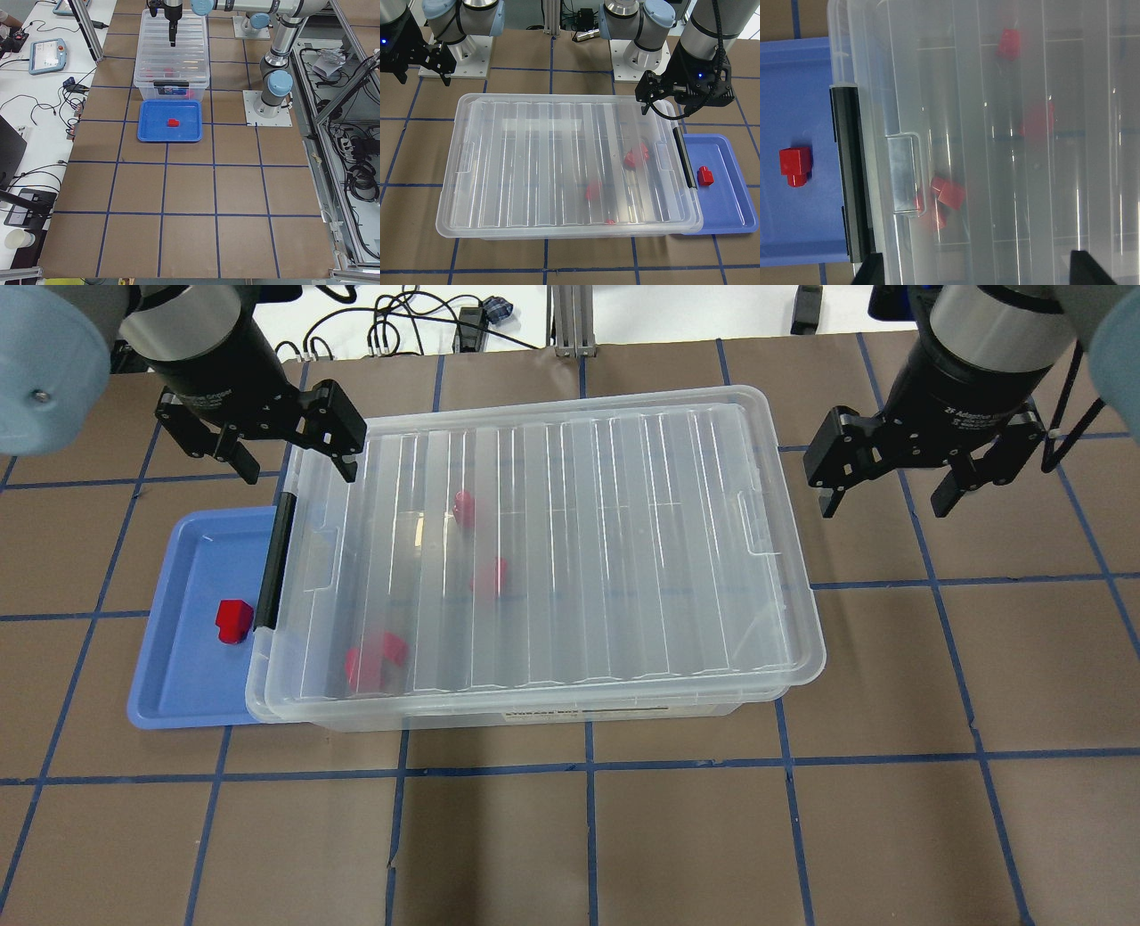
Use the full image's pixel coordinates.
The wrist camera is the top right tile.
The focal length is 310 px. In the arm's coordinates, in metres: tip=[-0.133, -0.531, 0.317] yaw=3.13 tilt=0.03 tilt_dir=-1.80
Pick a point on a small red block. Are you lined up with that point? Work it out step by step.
Small red block: pixel (794, 164)
Spot straight below the gripper: (959, 168)
Gap right in the picture: about -0.241 m
Gap up in the picture: about 0.017 m
Picture right, in the arm's axes = (cos(yaw), sin(yaw)) = (cos(3.13), sin(3.13)) = (-1.000, 0.012)
Picture up, in the arm's axes = (-sin(yaw), cos(yaw)) = (-0.012, -1.000)
Move = gap right * picture right + gap up * picture up = -0.241 * (-1.000, 0.012) + 0.017 * (-0.012, -1.000) = (0.241, -0.020) m
Goal = tip + move = (-0.133, -0.531) + (0.241, -0.020) = (0.108, -0.551) m
Length of the move = sqrt(0.241^2 + (-0.020)^2) = 0.242 m
Lined up (within 0.02 m)? 0.242 >= 0.02, so no
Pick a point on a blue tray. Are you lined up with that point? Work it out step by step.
Blue tray: pixel (779, 88)
Spot straight below the gripper: (959, 168)
Gap right in the picture: about -0.269 m
Gap up in the picture: about 0.131 m
Picture right, in the arm's axes = (cos(yaw), sin(yaw)) = (cos(3.13), sin(3.13)) = (-1.000, 0.012)
Picture up, in the arm's axes = (-sin(yaw), cos(yaw)) = (-0.012, -1.000)
Move = gap right * picture right + gap up * picture up = -0.269 * (-1.000, 0.012) + 0.131 * (-0.012, -1.000) = (0.267, -0.134) m
Goal = tip + move = (-0.133, -0.531) + (0.267, -0.134) = (0.134, -0.665) m
Length of the move = sqrt(0.267^2 + (-0.134)^2) = 0.299 m
Lined up (within 0.02 m)? 0.299 >= 0.02, so no
